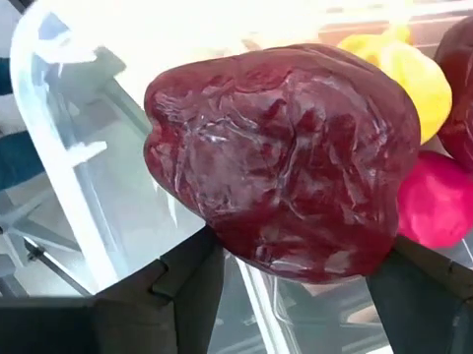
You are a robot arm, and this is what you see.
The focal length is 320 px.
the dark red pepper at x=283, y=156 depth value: 8.0 centimetres
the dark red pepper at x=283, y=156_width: 7.5 centimetres
